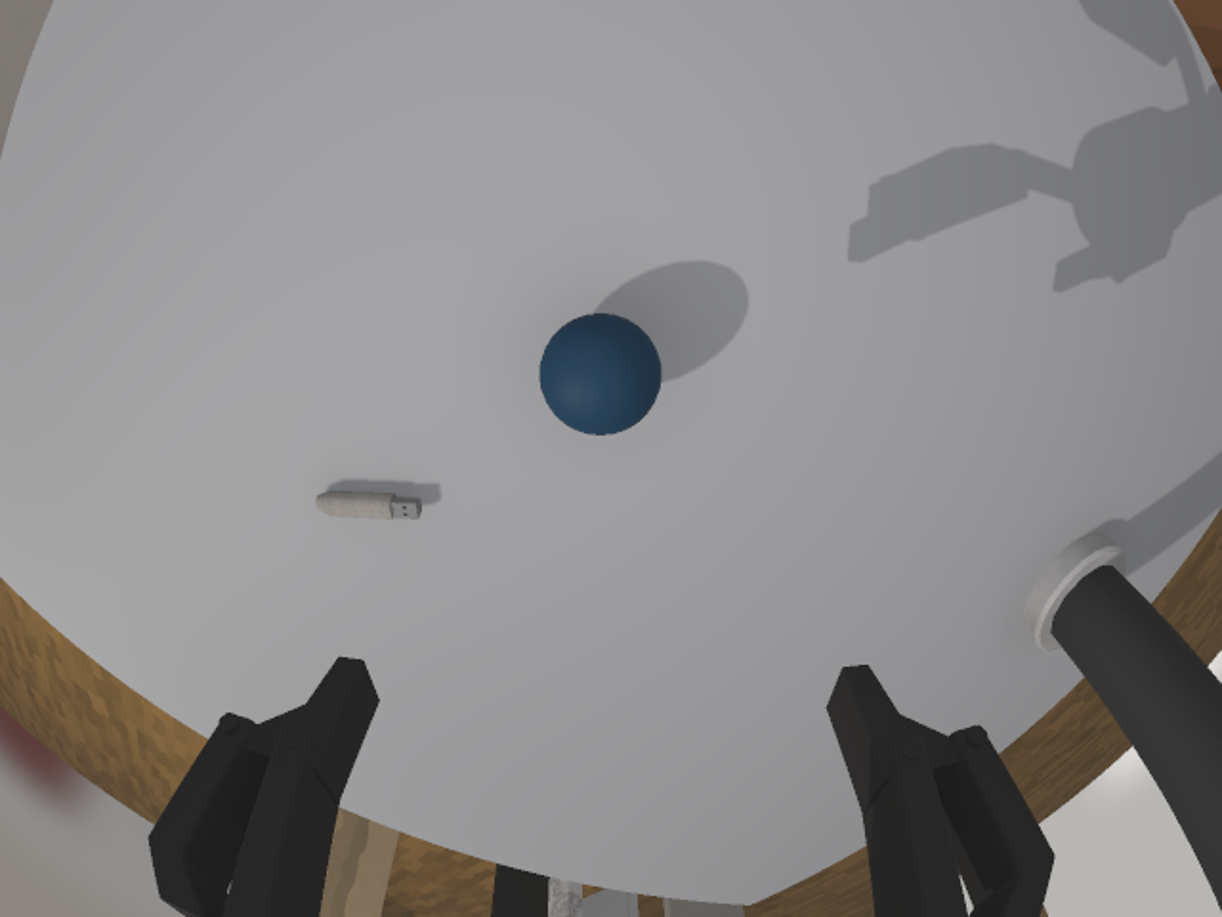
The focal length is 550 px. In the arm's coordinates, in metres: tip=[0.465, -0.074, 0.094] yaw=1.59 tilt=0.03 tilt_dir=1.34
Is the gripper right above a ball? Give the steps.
Ball: pixel (600, 373)
Spot straight below the gripper: (598, 434)
Error right in the image: about 0.001 m
Error up in the image: about 0.039 m
Image right, in the arm's axes = (cos(yaw), sin(yaw)) = (cos(1.59), sin(1.59)) = (-0.019, 1.000)
Image up, in the arm's axes = (-sin(yaw), cos(yaw)) = (-1.000, -0.019)
Move = error right * image right + error up * image up = 0.001 * (-0.019, 1.000) + 0.039 * (-1.000, -0.019) = (-0.039, 0.000) m
New position = tip + move = (0.465, -0.074) + (-0.039, 0.000) = (0.426, -0.074) m
Length of the move = sqrt((-0.039)^2 + 0.000^2) = 0.039 m
Lined up (within 0.02 m)? 0.039 >= 0.02, so no
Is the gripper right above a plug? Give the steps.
Plug: pixel (369, 505)
Spot straight below the gripper: (598, 434)
Error right in the image: about -0.102 m
Error up in the image: about -0.028 m
Image right, in the arm's axes = (cos(yaw), sin(yaw)) = (cos(1.59), sin(1.59)) = (-0.019, 1.000)
Image up, in the arm's axes = (-sin(yaw), cos(yaw)) = (-1.000, -0.019)
Move = error right * image right + error up * image up = -0.102 * (-0.019, 1.000) + (-0.028) * (-1.000, -0.019) = (0.030, -0.101) m
New position = tip + move = (0.465, -0.074) + (0.030, -0.101) = (0.495, -0.175) m
Length of the move = sqrt(0.030^2 + (-0.101)^2) = 0.105 m
Lined up (within 0.02 m)? 0.105 >= 0.02, so no
